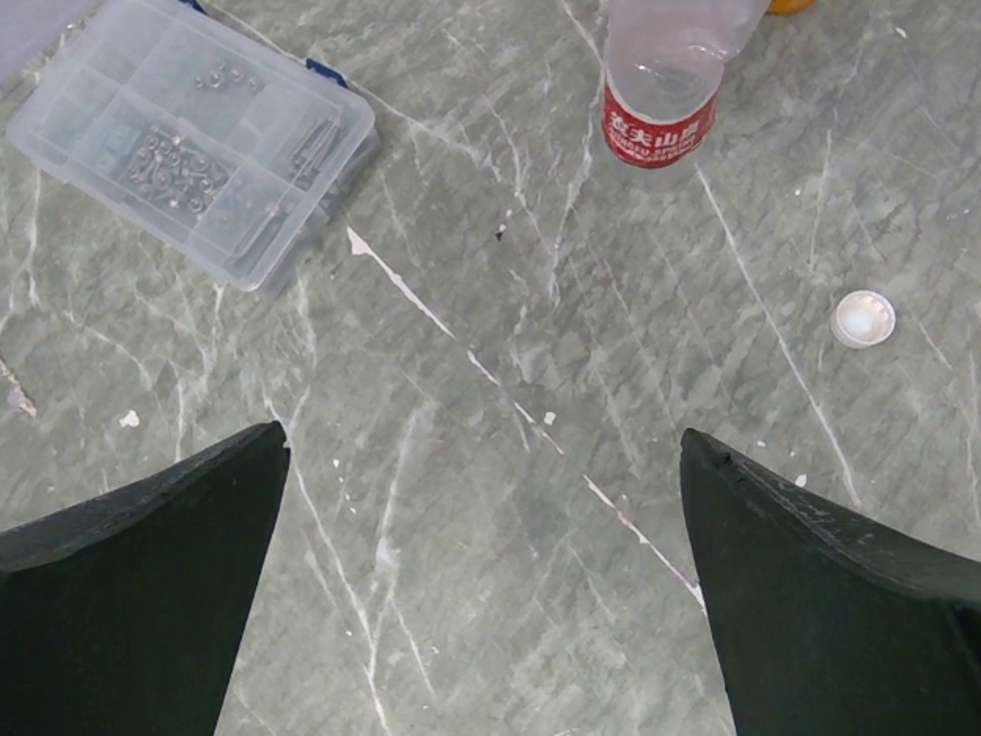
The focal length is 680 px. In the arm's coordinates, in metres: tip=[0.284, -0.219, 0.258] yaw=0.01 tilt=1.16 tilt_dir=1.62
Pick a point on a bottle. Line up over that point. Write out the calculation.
Bottle: at (679, 21)
Going straight down, the gripper lands at: (538, 510)
Offset right in the picture ≈ 0.068 m
Offset up in the picture ≈ 0.195 m
Picture right, in the arm's axes = (cos(yaw), sin(yaw)) = (cos(0.01), sin(0.01)) = (1.000, 0.010)
Picture up, in the arm's axes = (-sin(yaw), cos(yaw)) = (-0.010, 1.000)
Move = offset right × picture right + offset up × picture up = 0.068 × (1.000, 0.010) + 0.195 × (-0.010, 1.000) = (0.066, 0.196) m
Goal = tip + move = (0.284, -0.219) + (0.066, 0.196) = (0.350, -0.023) m
Distance to move = √(0.066² + 0.196²) = 0.207 m
Already lined up (within 0.02 m)? 0.207 ≥ 0.02, so no
